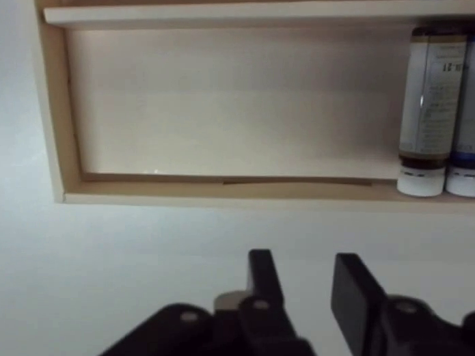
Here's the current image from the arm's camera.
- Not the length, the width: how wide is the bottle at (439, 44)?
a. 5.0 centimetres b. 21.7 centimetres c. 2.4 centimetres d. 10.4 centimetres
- c.
